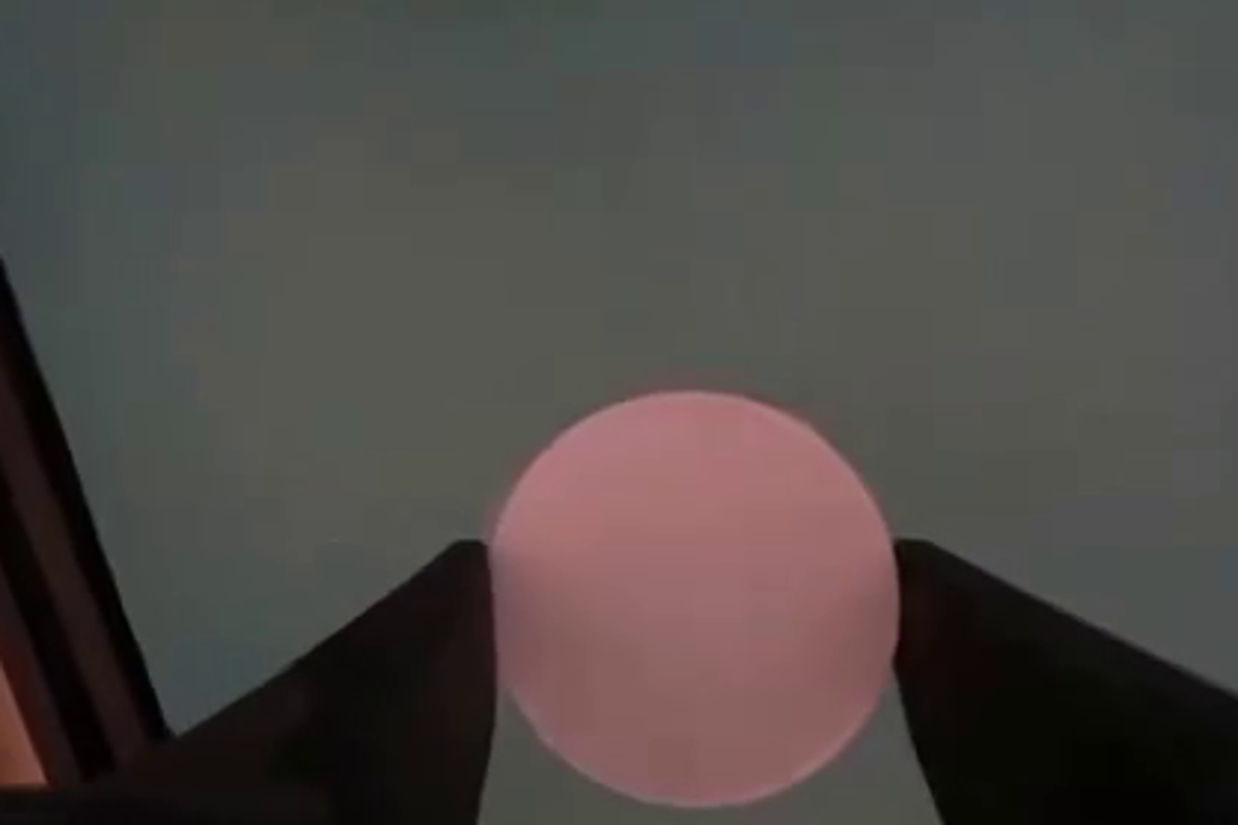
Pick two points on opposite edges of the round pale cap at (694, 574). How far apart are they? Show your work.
True size ≈ 4.4 cm
Endpoints: (694, 391), (694, 805)
Size in the image = 805 - 391 = 414 px
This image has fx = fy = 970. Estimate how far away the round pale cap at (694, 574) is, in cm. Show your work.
Depth = focal length * true size / size in the image = 970 * 4.4 / 414 = 10.3 cm
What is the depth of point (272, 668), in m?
0.180
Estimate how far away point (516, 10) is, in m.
0.177
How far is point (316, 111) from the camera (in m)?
0.180
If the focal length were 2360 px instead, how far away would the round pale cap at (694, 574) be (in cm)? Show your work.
Depth = focal length * true size / size in the image = 2360 * 4.4 / 414 = 25.1 cm
